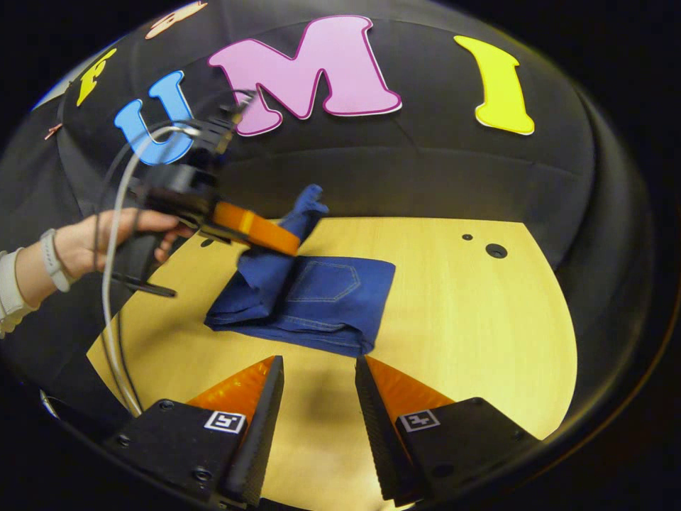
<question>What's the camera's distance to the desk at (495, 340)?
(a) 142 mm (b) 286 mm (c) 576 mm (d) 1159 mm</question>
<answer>b</answer>
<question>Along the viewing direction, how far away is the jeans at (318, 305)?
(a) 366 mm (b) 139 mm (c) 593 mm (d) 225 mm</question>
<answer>a</answer>
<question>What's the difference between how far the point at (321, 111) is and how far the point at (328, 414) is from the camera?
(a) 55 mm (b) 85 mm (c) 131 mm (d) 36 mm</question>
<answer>c</answer>
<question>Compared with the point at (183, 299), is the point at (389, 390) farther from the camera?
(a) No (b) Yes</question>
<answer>a</answer>
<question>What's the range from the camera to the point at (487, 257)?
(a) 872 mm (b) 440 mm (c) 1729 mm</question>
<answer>b</answer>
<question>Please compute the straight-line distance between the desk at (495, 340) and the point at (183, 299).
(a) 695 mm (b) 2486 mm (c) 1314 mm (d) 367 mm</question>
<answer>a</answer>
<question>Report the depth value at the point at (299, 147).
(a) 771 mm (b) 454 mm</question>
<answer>b</answer>
